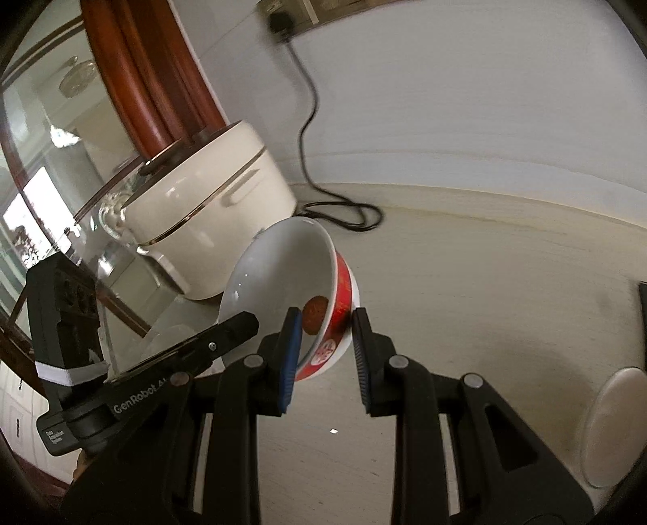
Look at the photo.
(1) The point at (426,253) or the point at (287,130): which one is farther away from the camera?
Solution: point at (287,130)
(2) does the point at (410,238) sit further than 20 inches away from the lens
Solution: no
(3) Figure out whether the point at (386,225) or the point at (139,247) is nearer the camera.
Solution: point at (139,247)
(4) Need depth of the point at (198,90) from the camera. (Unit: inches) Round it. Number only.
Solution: 15
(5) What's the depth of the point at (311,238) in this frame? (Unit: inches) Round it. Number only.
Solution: 6
